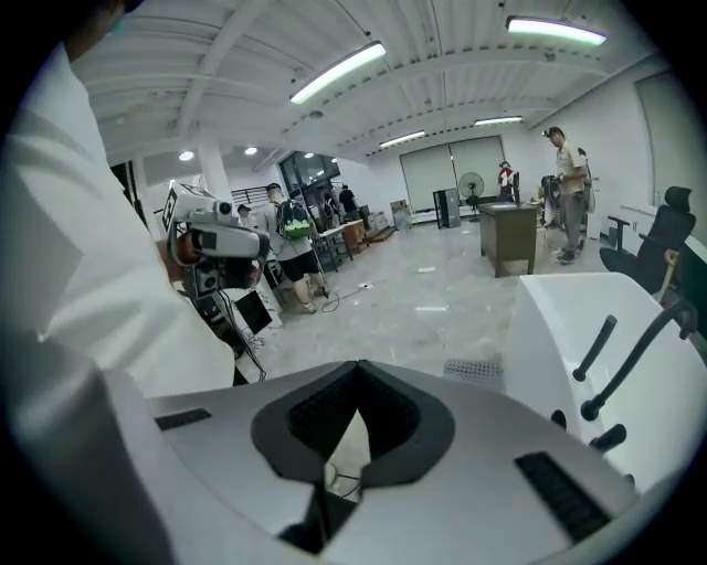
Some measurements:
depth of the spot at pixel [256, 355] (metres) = 1.54
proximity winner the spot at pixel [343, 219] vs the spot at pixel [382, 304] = spot at pixel [382, 304]
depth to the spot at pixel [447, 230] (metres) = 3.96
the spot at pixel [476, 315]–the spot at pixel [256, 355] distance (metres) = 2.17
